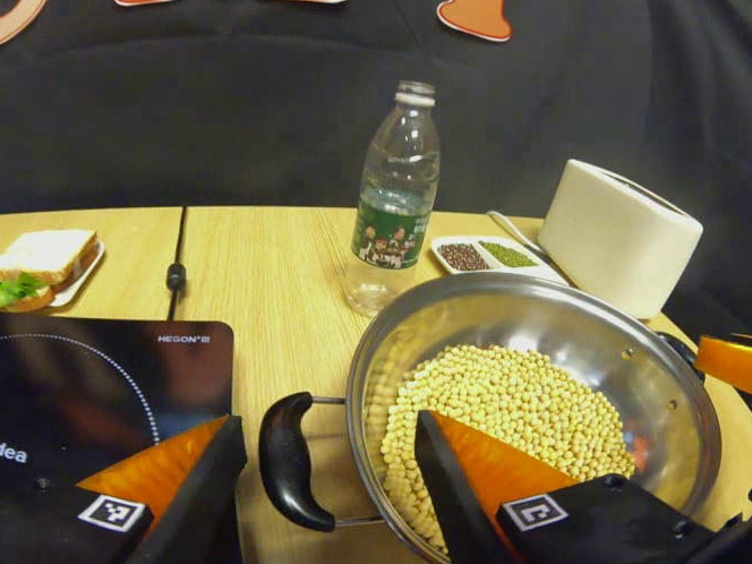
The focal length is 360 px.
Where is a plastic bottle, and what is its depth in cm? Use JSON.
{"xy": [395, 198], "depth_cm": 24.5}
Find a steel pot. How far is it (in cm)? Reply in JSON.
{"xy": [544, 297], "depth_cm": 23.5}
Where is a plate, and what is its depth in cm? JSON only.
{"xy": [79, 280], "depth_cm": 27.4}
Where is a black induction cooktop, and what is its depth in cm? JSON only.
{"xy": [40, 396], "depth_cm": 13.2}
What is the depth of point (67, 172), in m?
0.454
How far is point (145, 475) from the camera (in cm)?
8.8
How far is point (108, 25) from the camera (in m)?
0.333
